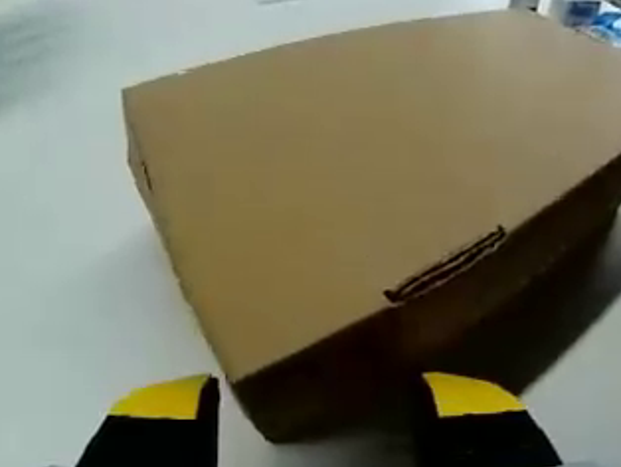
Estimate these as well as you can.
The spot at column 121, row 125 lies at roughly 30.7 cm from the camera.
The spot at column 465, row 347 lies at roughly 19.9 cm from the camera.
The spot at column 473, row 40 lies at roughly 20.0 cm from the camera.
